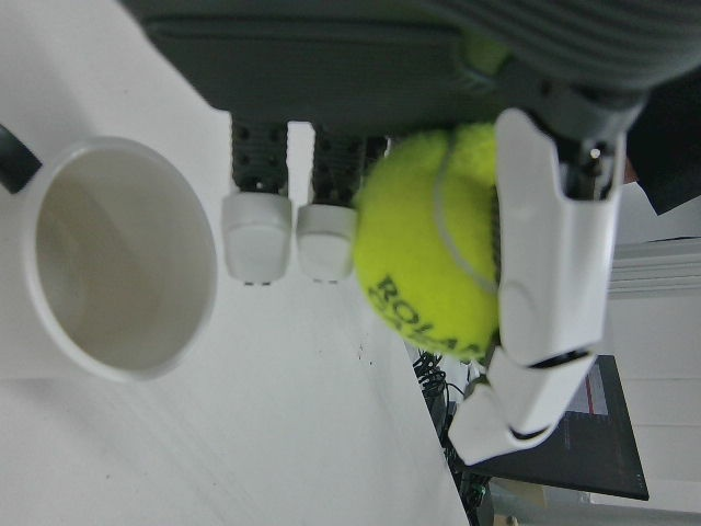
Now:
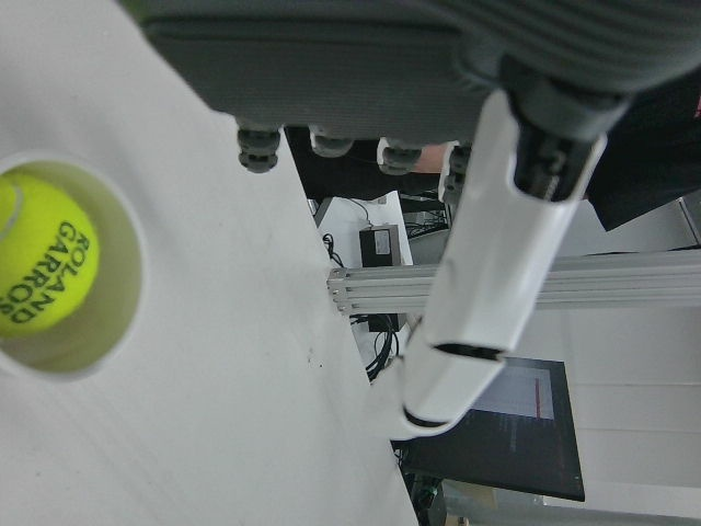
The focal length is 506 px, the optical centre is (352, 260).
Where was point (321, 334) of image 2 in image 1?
[370, 331]
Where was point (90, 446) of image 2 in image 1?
[156, 447]
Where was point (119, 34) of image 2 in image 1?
hidden
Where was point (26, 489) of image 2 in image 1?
[98, 491]
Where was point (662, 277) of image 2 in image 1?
out of view
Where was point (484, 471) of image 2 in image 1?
[538, 470]
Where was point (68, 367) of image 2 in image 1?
[143, 365]
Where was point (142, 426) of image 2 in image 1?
[205, 427]
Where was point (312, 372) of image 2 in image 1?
[363, 369]
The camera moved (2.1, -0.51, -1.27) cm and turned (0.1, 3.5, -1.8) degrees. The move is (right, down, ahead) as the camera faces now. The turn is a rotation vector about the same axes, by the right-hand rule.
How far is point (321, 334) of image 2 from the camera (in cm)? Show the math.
Same point in image 1: (370, 331)
Lens distortion: small
Corrected for the turn = (370, 331) rotated by (-0.1, -3.5, 1.8) degrees = (337, 332)
Disparity in x = 337 - 321 = 16 px
Pixels from centre = 337 - 352 = -15 px
Depth = (focal length * move right - pixels from centre * move ahead) / disparity = (506 * 2.1 - (-15) * (-1.27)) / 16 = (1062.6 - 19.05) / 16 = 1043.55 / 16 = 65.2 cm
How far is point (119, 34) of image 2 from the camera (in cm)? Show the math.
Same point in image 1: hidden, so can't triangulate
Depth ~ 35.6 cm
